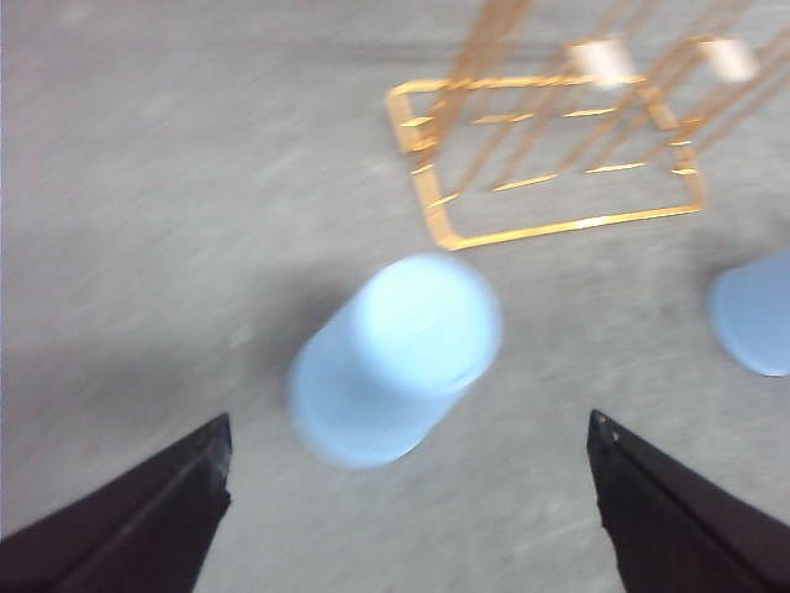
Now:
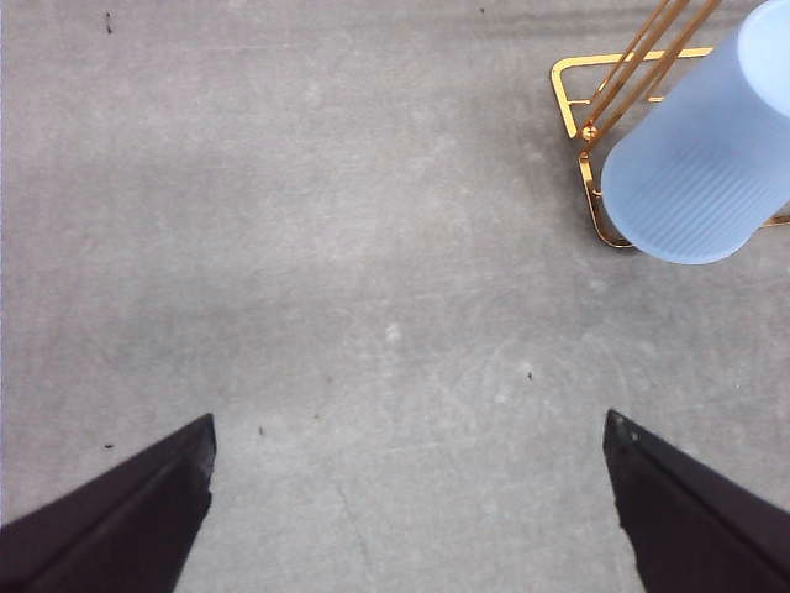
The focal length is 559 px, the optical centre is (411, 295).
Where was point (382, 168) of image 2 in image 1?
[228, 178]
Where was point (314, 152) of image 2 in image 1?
[156, 162]
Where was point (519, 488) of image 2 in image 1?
[373, 477]
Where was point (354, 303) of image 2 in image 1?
[201, 308]
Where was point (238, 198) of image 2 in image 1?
[72, 207]
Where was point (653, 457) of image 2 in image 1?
on the gripper
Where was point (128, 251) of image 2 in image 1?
out of view
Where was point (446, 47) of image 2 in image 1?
[291, 68]
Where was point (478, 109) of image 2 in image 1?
[324, 124]
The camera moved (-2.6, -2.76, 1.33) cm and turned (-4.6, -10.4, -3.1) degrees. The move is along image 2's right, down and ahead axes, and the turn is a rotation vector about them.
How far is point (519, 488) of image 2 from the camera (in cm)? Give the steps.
Match in image 1: (373, 477)
Lens distortion: small
With the camera's turn undone = (373, 477) rotated by (4.6, 10.4, 3.1) degrees = (466, 429)
Parallax in y = 429 − 488 = -59 px
Pixels from centre = 429 − 295 = 134 px
Depth = (focal length × move down − pixels from centre × move ahead) / parallax = (559 × (-2.76) − 134 × 1.33) / (-59) = (-1542.84 − 178.22) / (-59) = -1721.06 / (-59) = 29.2 cm
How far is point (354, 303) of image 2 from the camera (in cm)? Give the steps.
Match in image 1: (201, 308)
Lens distortion: small
With the camera's turn undone = (201, 308) rotated by (4.6, 10.4, 3.1) degrees = (311, 255)
Parallax in y = 255 − 303 = -48 px
Pixels from centre = 255 − 295 = -40 px
Depth = (focal length × move down − pixels from centre × move ahead) / parallax = (559 × (-2.76) − (-40) × 1.33) / (-48) = (-1542.84 − (-53.2)) / (-48) = -1489.64 / (-48) = 31.0 cm
